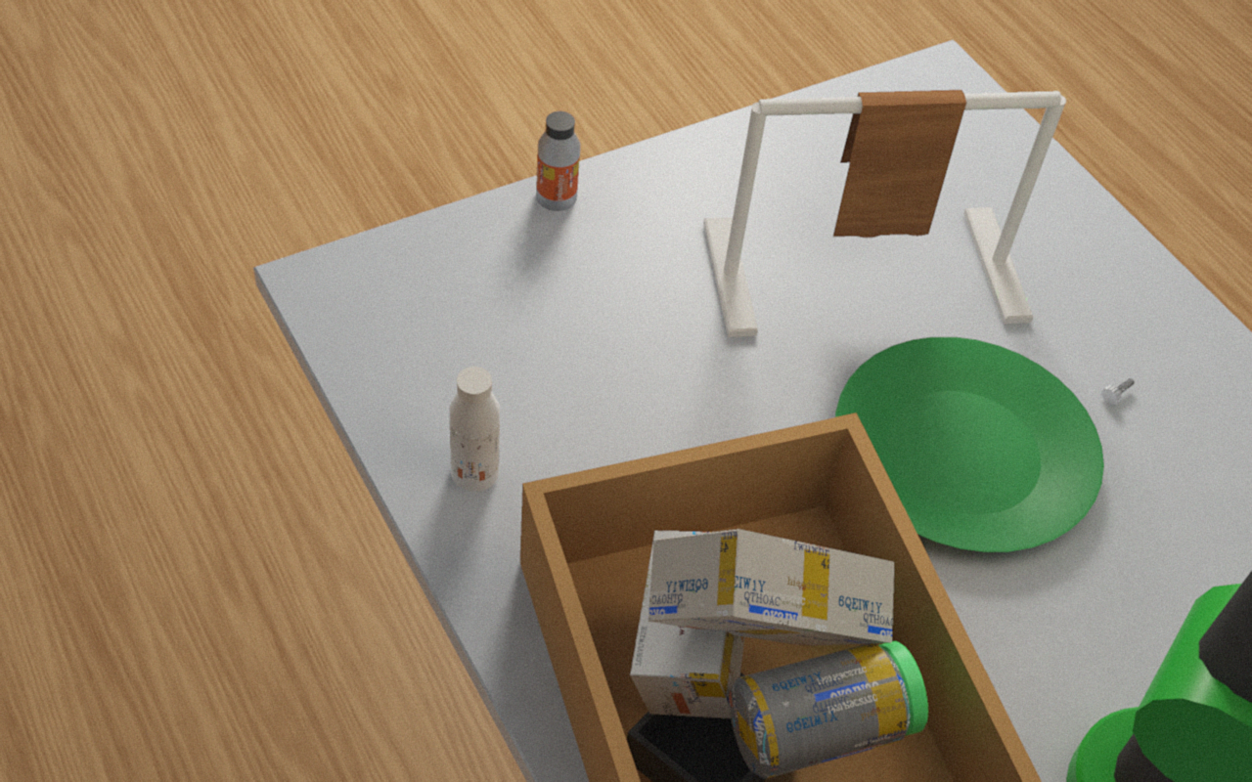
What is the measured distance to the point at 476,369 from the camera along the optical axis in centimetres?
135.0

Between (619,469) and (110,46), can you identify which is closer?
(619,469)

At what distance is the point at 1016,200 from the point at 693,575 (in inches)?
25.21

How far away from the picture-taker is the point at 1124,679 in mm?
1355

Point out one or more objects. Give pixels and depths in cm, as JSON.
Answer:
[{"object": "plate", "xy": [977, 442], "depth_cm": 150.4}]

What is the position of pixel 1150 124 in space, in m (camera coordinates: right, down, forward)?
(0.967, -0.491, 2.893)

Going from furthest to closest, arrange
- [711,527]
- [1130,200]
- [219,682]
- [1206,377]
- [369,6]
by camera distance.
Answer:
1. [369,6]
2. [1130,200]
3. [219,682]
4. [1206,377]
5. [711,527]

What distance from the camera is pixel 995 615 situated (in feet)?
4.550

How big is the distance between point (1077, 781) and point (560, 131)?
2.592 feet

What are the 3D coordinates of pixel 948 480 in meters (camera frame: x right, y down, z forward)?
(0.302, 0.084, 1.472)

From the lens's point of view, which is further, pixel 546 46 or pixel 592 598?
pixel 546 46

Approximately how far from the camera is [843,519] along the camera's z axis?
1405 mm

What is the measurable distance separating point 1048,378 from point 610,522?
1.575 ft

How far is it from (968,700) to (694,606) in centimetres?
24.7

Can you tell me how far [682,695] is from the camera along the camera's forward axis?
3.966 ft

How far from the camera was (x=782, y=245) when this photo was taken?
165.8 centimetres

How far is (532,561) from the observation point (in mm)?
1320

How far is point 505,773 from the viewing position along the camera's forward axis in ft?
6.553
